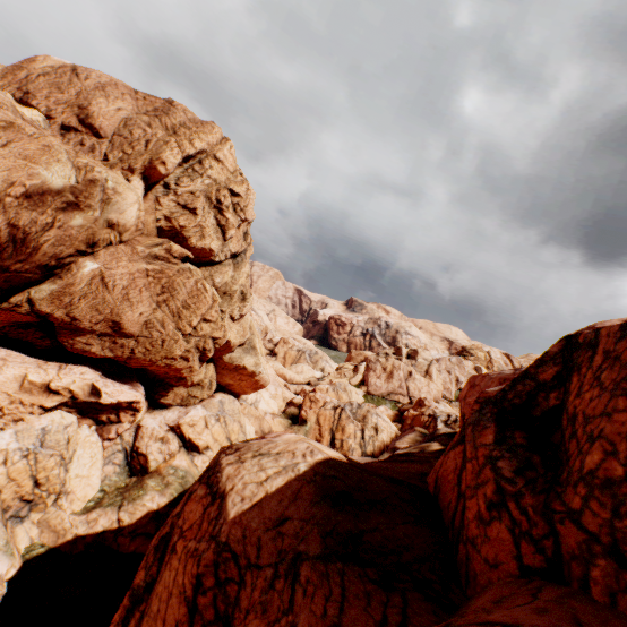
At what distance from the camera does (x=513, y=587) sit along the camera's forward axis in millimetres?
7204

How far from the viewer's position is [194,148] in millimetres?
31316

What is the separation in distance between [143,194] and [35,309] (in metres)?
11.6

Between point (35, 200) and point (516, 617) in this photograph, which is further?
point (35, 200)

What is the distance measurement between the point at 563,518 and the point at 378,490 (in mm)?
7427

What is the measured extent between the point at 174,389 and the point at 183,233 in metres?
14.6

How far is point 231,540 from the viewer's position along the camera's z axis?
11.3 m

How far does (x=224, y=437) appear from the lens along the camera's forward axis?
34414 mm

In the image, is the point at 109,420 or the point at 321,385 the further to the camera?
the point at 321,385

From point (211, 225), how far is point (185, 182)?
412cm

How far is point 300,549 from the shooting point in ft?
33.6

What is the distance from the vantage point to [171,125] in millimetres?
31523

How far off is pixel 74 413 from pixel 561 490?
29737 mm

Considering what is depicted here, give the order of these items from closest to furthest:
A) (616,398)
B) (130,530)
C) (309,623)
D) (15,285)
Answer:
(616,398) < (309,623) < (15,285) < (130,530)

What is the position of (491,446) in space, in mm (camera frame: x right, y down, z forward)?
(4978, 3709, 10080)

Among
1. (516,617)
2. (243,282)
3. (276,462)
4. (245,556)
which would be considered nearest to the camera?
(516,617)

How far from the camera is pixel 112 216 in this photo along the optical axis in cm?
2610

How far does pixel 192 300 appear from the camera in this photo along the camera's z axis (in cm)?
2921

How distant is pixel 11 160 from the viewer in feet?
58.6

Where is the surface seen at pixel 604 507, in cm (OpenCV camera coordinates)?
(521, 347, 644)

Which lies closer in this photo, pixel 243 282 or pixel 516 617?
pixel 516 617

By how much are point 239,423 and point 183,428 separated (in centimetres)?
607

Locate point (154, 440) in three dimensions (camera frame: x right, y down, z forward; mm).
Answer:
(-13395, 10722, 30887)
